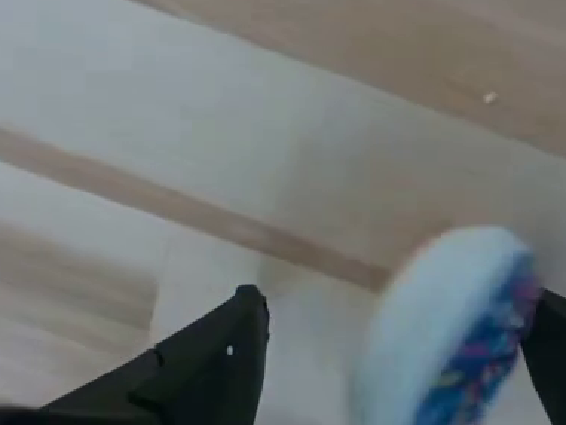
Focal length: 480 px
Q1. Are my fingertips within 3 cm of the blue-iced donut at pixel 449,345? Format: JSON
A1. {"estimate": true}

